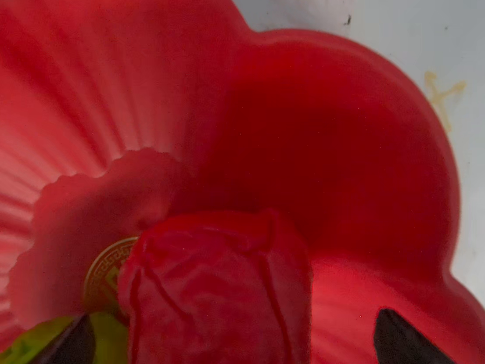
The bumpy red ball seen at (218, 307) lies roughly 1.5 centimeters from the fingertips.
